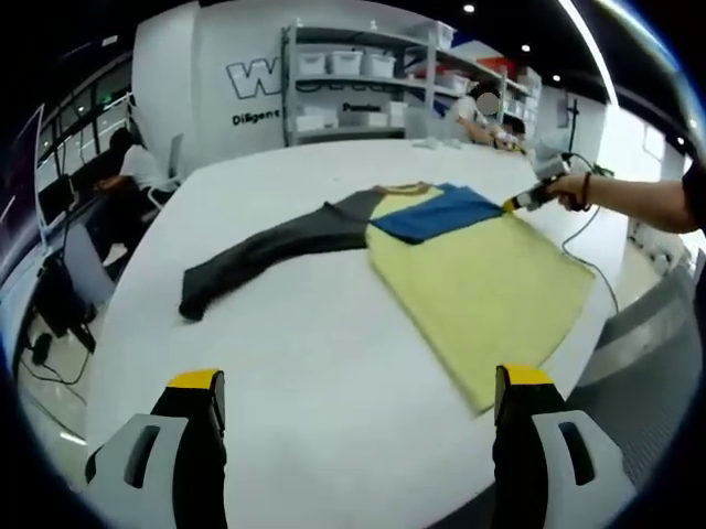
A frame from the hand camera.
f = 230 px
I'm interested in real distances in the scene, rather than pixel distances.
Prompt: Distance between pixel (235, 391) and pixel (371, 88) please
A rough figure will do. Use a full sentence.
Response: The direct distance between pixel (235, 391) and pixel (371, 88) works out to 3143 mm.

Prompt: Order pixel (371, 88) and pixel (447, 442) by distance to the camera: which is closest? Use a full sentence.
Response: From the camera's viewpoint, the closer of pixel (371, 88) and pixel (447, 442) is pixel (447, 442).

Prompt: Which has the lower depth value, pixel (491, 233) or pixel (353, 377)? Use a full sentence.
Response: Depth-wise, of pixel (491, 233) and pixel (353, 377), the nearer is pixel (353, 377).

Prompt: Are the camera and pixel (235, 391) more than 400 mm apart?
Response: No.

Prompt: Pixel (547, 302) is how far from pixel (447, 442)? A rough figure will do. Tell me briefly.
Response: Straight-line distance, pixel (447, 442) to pixel (547, 302): 224 mm.

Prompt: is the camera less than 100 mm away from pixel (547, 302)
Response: No.

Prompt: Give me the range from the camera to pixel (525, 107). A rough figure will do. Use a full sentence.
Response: Along the camera's viewing axis, pixel (525, 107) is 2773 mm out.

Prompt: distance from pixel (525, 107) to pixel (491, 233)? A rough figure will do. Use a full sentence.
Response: Going straight from pixel (525, 107) to pixel (491, 233) covers 4748 mm.

